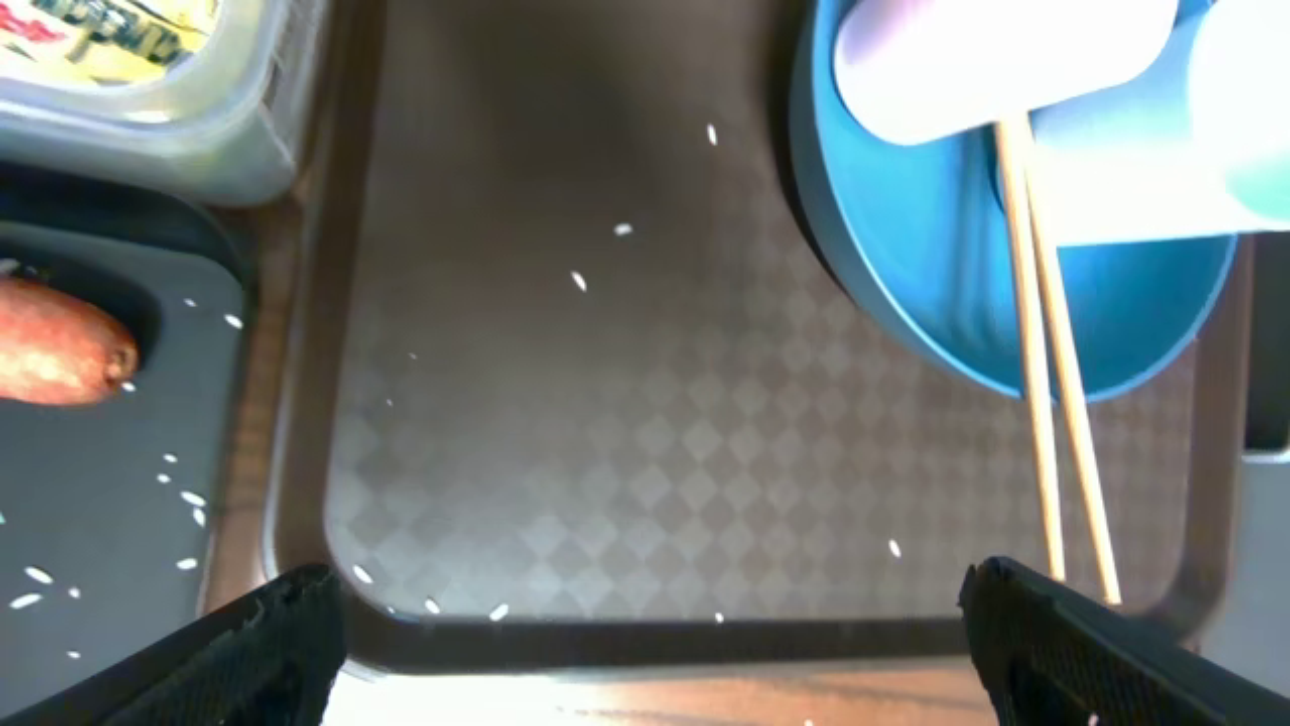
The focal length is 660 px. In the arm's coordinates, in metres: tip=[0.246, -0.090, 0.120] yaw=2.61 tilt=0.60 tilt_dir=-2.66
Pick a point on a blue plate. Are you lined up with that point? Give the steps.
Blue plate: pixel (897, 200)
Where the gripper would land if lowered vertically: (514, 482)
Offset right in the image ~ 0.150 m
Offset up in the image ~ 0.108 m
Image right, in the arm's axes = (cos(yaw), sin(yaw)) = (cos(2.61), sin(2.61)) = (-0.862, 0.507)
Image up, in the arm's axes = (-sin(yaw), cos(yaw)) = (-0.507, -0.862)
Move = offset right * image right + offset up * image up = 0.150 * (-0.862, 0.507) + 0.108 * (-0.507, -0.862) = (-0.184, -0.017) m
Target = tip + move = (0.246, -0.090) + (-0.184, -0.017) = (0.062, -0.107) m
Distance to move = sqrt((-0.184)**2 + (-0.017)**2) = 0.185 m
Lined up (within 0.02 m)? 0.185 >= 0.02, so no
